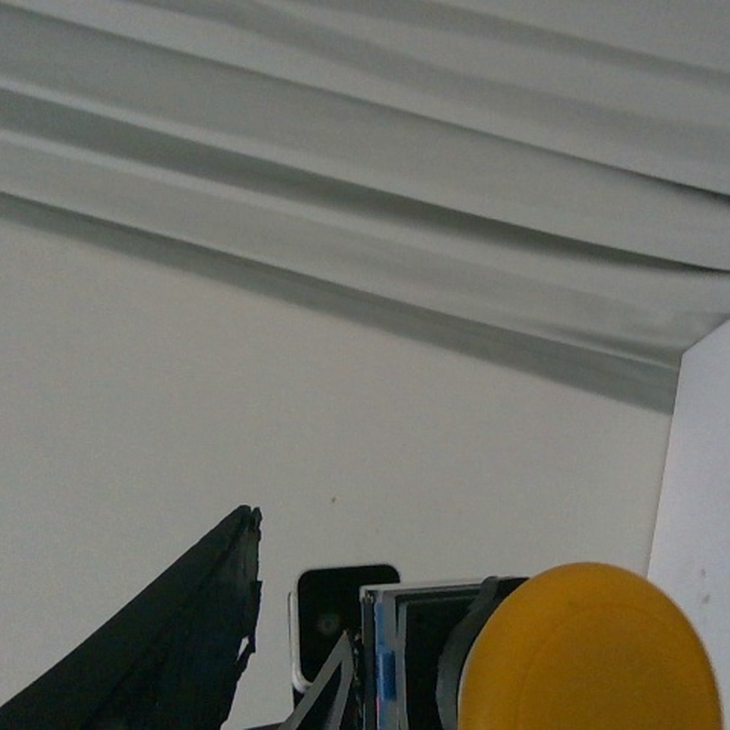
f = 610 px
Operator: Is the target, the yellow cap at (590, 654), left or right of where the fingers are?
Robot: Right
